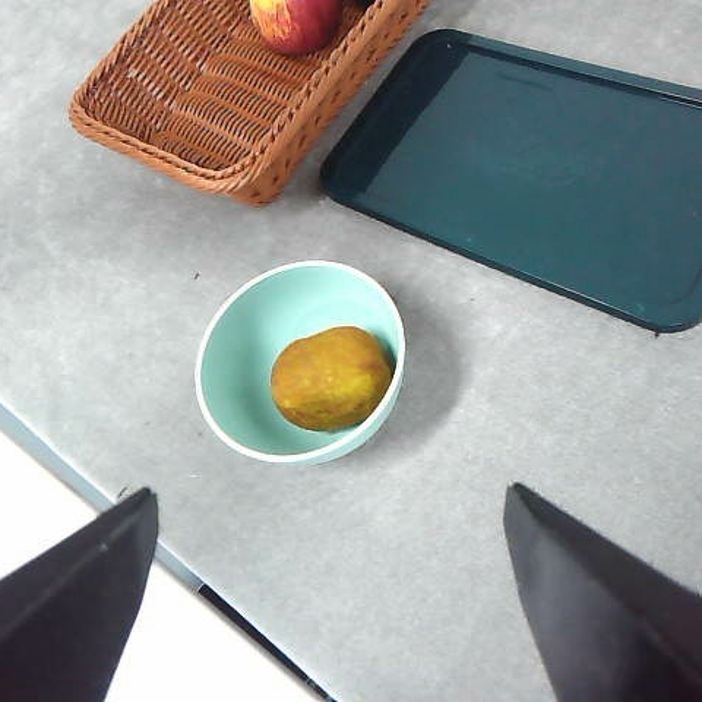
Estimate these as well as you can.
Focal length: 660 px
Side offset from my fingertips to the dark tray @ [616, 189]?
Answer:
right 17.4 centimetres
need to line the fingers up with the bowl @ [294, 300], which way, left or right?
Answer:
left
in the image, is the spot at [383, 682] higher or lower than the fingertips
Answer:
lower
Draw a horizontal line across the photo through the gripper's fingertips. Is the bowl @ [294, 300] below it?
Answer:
no
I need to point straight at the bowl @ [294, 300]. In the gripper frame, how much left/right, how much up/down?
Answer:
left 2.3 centimetres, down 4.8 centimetres
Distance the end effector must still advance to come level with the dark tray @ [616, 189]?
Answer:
30.8 centimetres
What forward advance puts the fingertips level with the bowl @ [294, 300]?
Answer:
29.0 centimetres
